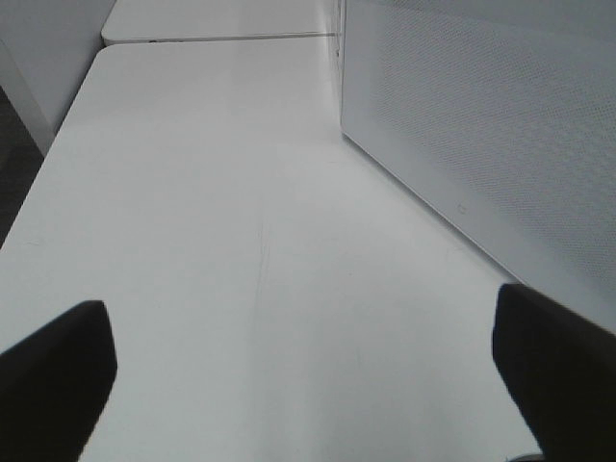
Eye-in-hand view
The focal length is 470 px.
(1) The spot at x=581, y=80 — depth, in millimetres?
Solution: 284 mm
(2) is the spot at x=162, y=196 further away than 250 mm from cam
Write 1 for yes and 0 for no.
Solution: 1
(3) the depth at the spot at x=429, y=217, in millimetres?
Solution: 473 mm
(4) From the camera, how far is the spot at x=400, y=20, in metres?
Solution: 0.38 m
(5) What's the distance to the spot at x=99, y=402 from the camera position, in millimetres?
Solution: 113 mm
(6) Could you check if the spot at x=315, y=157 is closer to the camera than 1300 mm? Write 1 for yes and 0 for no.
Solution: 1
